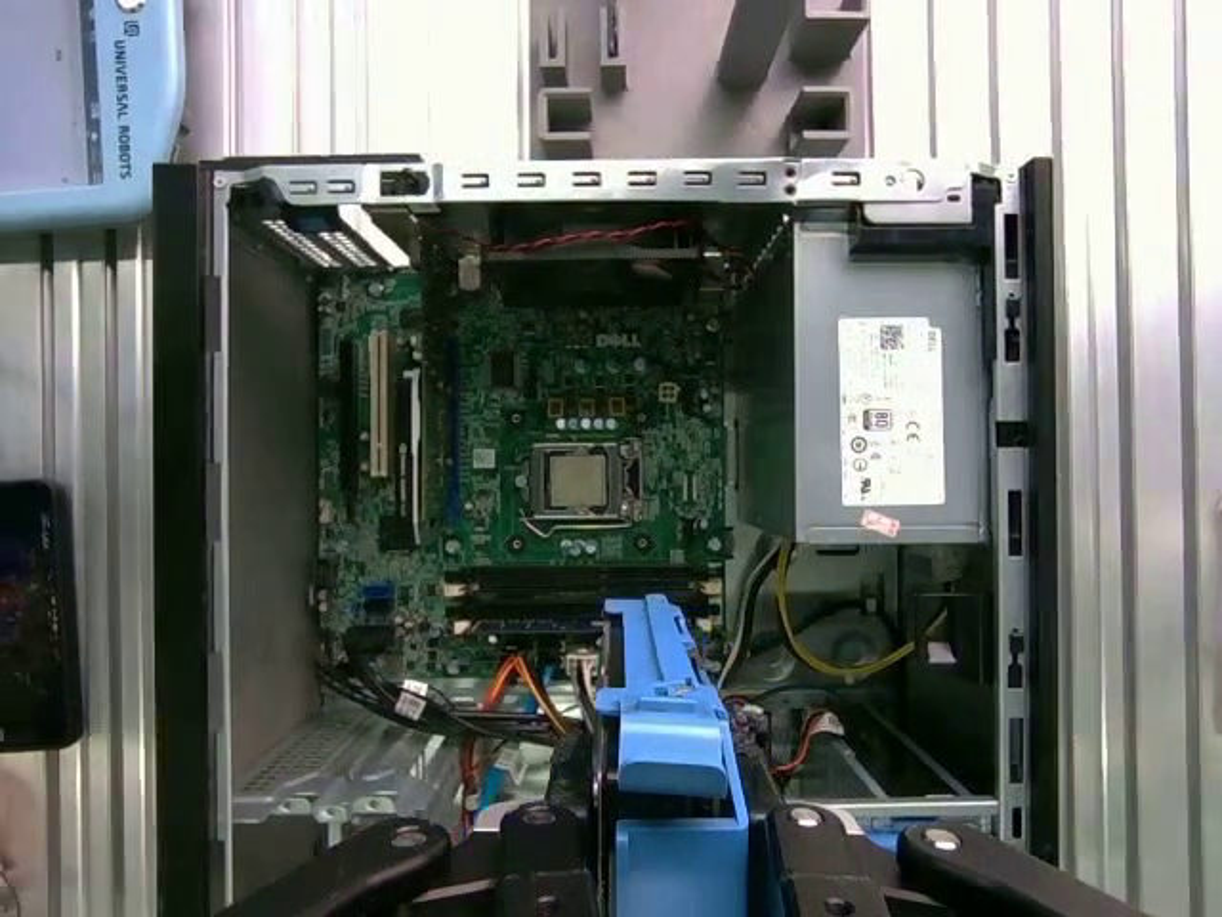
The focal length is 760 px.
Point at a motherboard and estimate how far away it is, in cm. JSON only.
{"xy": [573, 392], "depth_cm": 45.3}
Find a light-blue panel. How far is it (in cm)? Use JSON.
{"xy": [90, 86], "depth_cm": 43.3}
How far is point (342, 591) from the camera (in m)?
0.451
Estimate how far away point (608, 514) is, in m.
0.448
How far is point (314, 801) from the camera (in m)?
0.319
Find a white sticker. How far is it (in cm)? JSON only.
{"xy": [888, 411], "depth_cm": 31.2}
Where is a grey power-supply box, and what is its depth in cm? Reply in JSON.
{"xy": [827, 287], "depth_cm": 31.2}
